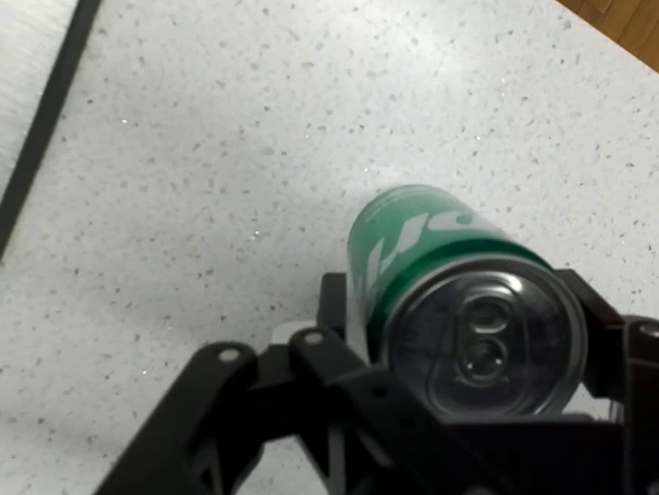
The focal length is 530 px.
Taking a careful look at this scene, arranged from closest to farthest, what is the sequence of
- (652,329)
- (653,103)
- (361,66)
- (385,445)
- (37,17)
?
1. (385,445)
2. (652,329)
3. (37,17)
4. (361,66)
5. (653,103)

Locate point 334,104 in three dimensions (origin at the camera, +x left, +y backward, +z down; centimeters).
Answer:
(-0.2, -23.1, -6.2)

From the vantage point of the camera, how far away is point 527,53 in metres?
0.242

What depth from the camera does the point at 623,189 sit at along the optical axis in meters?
0.275

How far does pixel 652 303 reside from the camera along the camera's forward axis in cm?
29.8

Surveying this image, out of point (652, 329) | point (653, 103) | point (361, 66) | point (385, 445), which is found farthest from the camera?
point (653, 103)

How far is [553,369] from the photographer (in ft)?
0.460

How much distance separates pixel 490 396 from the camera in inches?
5.61

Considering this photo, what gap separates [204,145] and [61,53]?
6.1 centimetres

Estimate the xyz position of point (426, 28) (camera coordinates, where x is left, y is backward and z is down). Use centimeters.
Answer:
(-4.2, -22.9, -9.5)

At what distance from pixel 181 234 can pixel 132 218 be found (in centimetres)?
2.1

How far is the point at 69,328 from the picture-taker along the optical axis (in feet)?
0.765

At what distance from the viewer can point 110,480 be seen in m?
0.084

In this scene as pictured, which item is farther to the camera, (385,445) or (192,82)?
(192,82)

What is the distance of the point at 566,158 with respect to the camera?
10.34 inches

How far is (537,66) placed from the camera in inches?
9.67

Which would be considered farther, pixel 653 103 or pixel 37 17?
pixel 653 103

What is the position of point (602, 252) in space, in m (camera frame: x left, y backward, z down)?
(-0.148, -0.282, 0.003)

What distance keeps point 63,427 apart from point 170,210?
0.111m

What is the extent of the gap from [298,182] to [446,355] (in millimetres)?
122

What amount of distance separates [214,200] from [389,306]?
0.389 ft

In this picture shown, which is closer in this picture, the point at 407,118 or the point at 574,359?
the point at 574,359

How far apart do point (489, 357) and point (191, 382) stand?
0.078 meters
